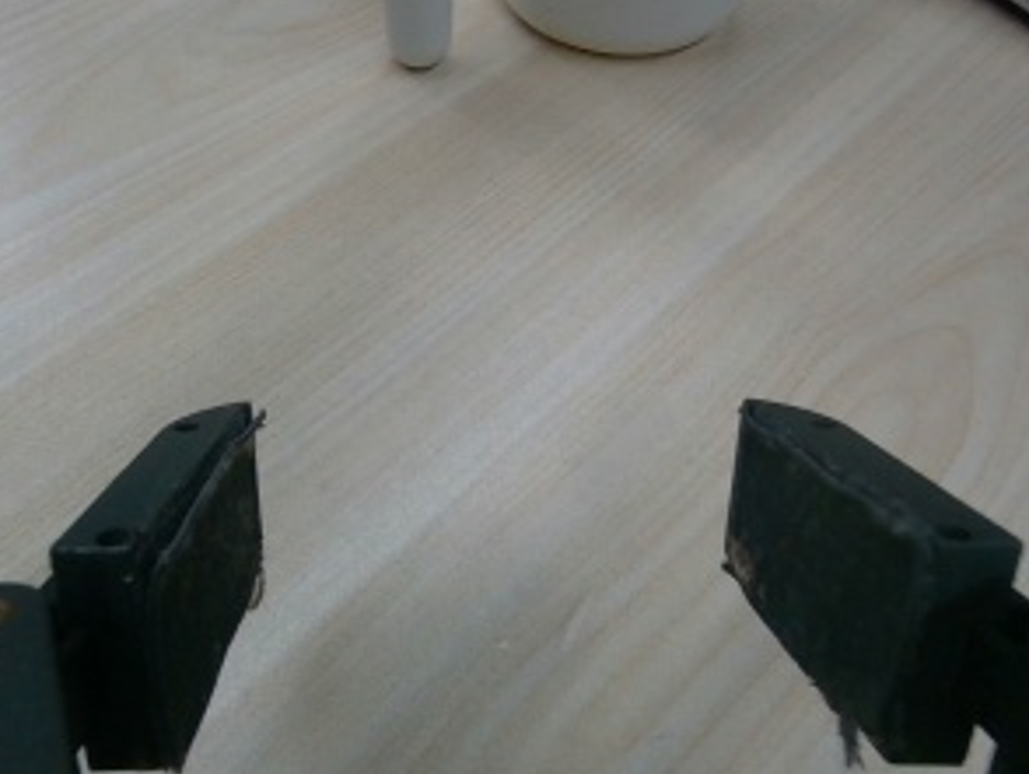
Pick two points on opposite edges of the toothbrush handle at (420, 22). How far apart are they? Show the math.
Real size ≈ 1.6 cm
Opposite edges: (386, 22), (449, 22)
Size in the image = 449 - 386 = 63 px
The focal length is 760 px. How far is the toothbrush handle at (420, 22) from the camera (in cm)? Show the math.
Distance = focal length × real size / size in the image = 760 × 1.6 / 63 = 19.3 cm
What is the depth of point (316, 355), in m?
0.158
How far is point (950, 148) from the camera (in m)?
0.190
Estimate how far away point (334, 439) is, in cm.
14.8
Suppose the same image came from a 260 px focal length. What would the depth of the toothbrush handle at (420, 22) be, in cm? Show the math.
Distance = focal length × real size / size in the image = 260 × 1.6 / 63 = 6.6 cm
